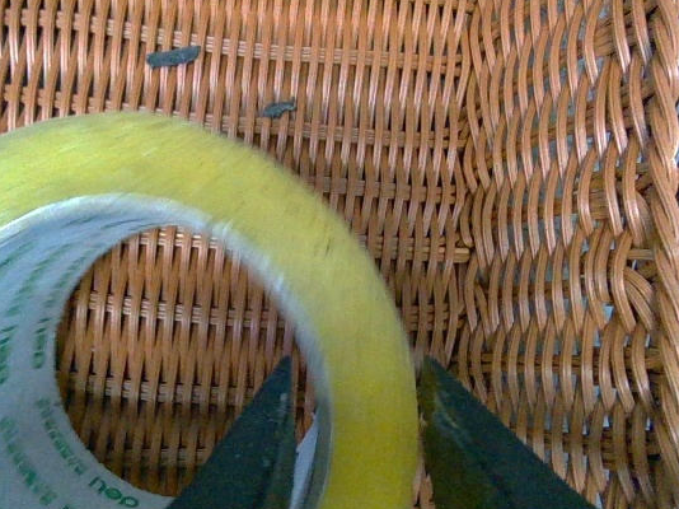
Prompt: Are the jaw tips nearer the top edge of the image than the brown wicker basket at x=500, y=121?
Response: no

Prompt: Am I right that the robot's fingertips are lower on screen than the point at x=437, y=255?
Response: yes

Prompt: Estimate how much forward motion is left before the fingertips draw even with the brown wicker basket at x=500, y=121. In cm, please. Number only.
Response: 8.2

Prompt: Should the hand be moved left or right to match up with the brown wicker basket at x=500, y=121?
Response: right

